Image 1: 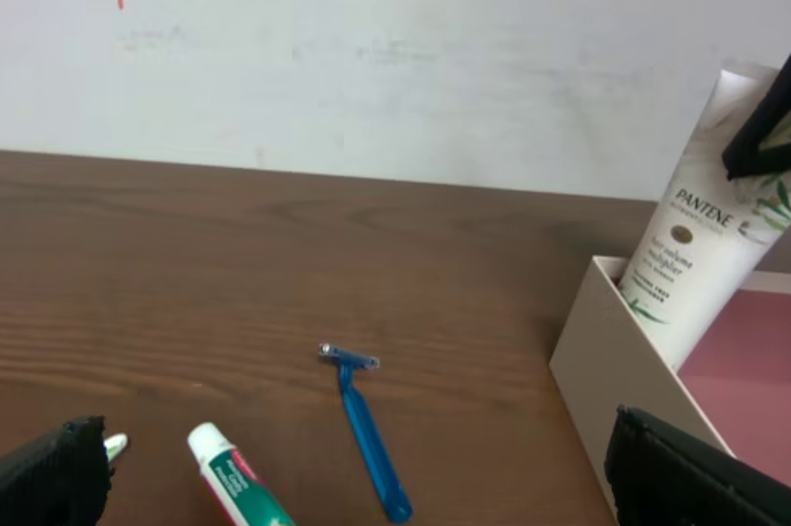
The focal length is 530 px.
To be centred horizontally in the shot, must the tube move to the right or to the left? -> right
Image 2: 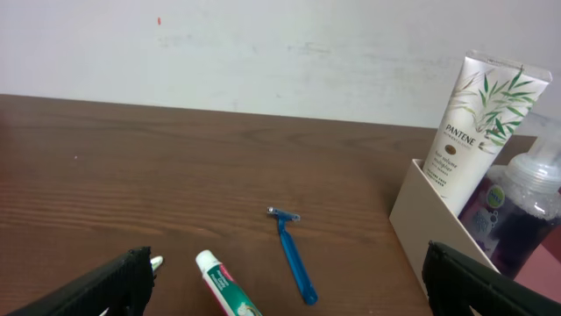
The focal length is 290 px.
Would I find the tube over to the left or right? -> right
